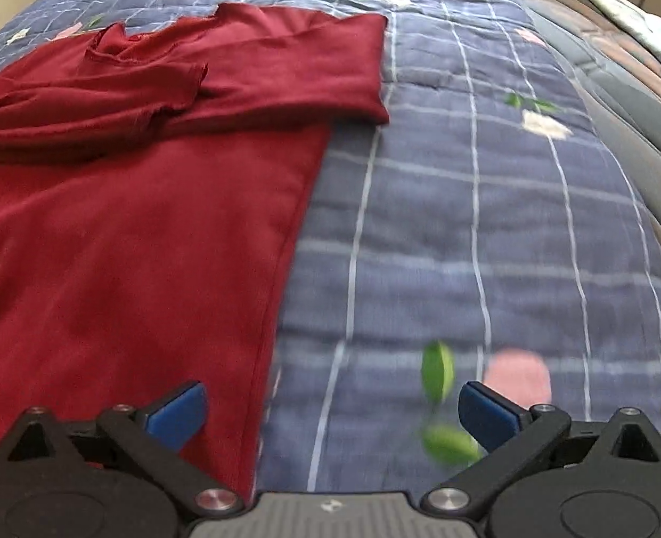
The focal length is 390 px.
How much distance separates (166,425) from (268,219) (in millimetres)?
119

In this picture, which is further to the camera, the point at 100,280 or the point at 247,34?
the point at 247,34

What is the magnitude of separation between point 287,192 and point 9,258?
16.7cm

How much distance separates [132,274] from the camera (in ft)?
0.567

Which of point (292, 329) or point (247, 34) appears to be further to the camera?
point (247, 34)

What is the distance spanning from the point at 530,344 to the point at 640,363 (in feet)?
0.266

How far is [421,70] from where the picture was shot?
11.86 inches

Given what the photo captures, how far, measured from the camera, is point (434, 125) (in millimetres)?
258

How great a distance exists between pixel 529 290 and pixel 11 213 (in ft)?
1.010

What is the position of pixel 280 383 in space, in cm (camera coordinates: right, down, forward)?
(-2.1, 4.8, 16.3)

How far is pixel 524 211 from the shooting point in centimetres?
22.1

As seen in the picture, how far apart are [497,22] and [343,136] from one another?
33.7 cm

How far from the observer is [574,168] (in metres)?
0.247

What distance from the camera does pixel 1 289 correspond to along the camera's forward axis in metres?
0.164

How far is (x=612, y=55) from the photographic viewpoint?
0.537 metres

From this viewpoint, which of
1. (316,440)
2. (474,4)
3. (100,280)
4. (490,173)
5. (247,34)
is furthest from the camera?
(474,4)

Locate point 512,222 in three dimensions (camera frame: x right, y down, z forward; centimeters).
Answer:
(10.7, -2.8, 21.6)

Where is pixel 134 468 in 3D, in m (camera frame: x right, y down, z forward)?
(-0.040, 0.039, 0.065)

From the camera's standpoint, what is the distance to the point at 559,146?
26.2 centimetres

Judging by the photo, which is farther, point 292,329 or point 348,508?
point 292,329

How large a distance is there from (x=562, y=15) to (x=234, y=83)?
788 millimetres

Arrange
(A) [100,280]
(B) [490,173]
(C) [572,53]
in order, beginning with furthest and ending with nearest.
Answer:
(C) [572,53] > (B) [490,173] > (A) [100,280]

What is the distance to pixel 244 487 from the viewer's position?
0.439ft
